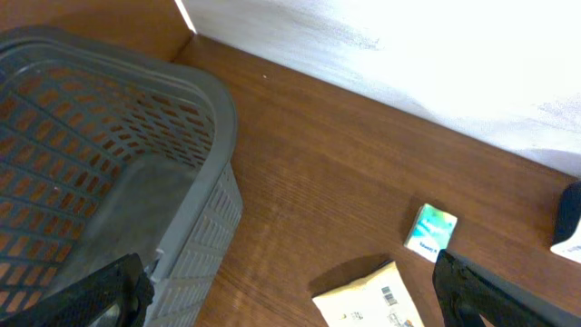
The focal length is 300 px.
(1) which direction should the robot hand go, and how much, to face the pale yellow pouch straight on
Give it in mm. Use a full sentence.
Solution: 116 millimeters to the right and 290 millimeters down should do it.
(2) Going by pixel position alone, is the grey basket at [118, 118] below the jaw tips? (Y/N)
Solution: N.
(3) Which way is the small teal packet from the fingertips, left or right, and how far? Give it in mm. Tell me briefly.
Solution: Close to 222 millimeters to the right.
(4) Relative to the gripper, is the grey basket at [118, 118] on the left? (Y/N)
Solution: Y
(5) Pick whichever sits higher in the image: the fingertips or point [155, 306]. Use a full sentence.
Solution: In the image, the fingertips appear higher than point [155, 306].
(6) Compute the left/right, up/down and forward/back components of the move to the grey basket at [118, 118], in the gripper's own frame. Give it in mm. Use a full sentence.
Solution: Move 256 millimeters to the left, 57 millimeters down and 345 millimeters forward.
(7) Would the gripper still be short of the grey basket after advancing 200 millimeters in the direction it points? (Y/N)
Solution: Y
